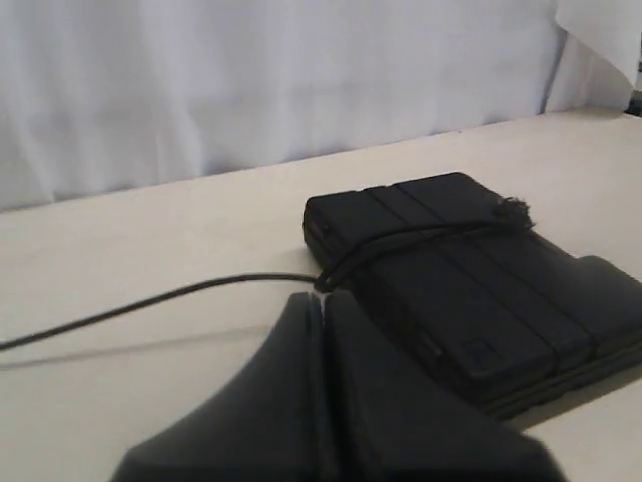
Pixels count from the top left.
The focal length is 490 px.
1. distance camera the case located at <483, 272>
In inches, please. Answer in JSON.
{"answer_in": 15.6}
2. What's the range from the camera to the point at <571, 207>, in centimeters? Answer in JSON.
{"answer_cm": 66.5}
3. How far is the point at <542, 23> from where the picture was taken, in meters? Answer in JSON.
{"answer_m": 0.946}
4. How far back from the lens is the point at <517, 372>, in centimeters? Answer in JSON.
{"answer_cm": 31.4}
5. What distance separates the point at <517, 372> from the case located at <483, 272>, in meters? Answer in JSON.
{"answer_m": 0.099}
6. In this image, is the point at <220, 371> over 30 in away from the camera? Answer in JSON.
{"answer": false}
